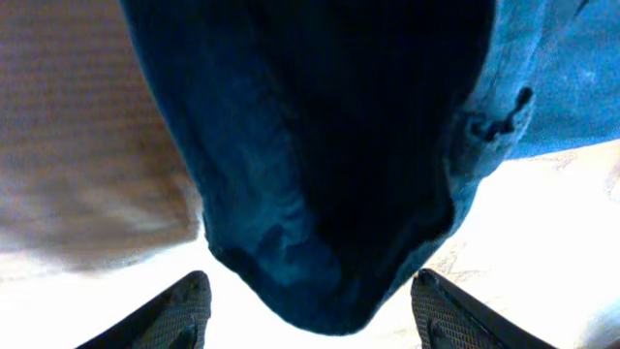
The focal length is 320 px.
> Give the sideways, vertical and forward/back distances from the fingertips to the navy garment at (287, 103). Roughly is fine.
Left 0.01 m; up 0.05 m; forward 0.03 m
